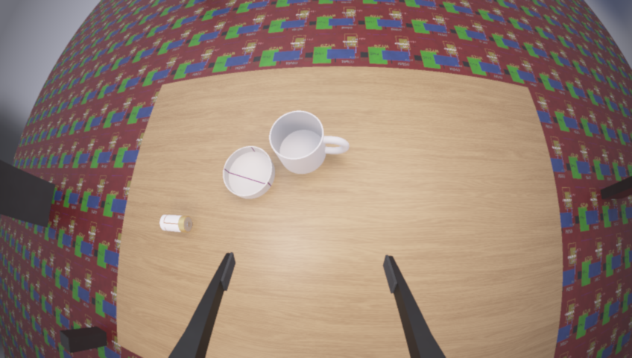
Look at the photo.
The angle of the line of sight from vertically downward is 19°.
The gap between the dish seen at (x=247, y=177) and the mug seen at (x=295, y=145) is 0.5 inches.
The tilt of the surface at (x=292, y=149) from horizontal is 0°.
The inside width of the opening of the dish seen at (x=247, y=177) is 3.0 inches.
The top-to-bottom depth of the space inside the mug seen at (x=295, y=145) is 2.0 inches.
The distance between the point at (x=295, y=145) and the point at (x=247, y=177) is 3.4 inches.
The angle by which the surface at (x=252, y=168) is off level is 0°.
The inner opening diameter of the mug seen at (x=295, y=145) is 2.7 inches.
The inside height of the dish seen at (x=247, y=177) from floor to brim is 0.7 inches.
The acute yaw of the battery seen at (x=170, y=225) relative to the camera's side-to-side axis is 1°.
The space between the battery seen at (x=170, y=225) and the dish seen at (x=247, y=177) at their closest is 3.2 inches.
